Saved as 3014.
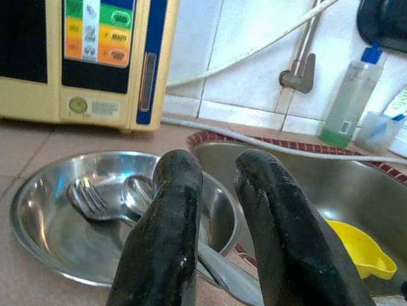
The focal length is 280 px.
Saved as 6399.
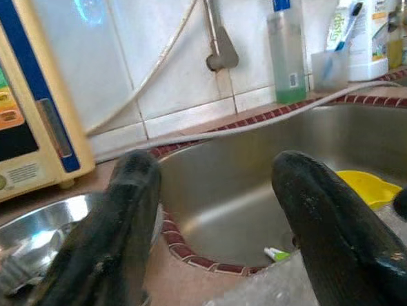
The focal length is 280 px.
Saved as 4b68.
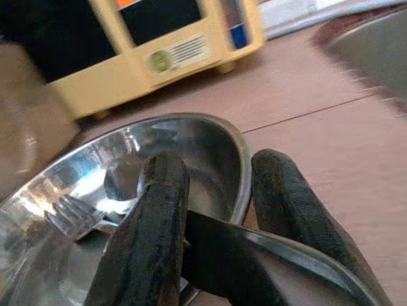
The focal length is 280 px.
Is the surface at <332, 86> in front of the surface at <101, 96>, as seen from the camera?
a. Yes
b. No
a
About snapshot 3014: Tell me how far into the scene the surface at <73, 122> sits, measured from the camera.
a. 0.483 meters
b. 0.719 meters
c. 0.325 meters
c
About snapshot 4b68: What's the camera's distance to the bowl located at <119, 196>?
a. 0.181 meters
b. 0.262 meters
a
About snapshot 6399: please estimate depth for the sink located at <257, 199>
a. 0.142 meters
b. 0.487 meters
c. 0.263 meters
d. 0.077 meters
b
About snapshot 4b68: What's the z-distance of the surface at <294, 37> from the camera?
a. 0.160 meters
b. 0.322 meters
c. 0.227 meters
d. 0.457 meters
b
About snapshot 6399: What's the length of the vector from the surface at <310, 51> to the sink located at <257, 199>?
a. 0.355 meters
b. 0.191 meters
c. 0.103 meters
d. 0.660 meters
a
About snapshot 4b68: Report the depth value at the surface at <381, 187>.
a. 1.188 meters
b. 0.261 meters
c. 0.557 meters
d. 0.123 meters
d
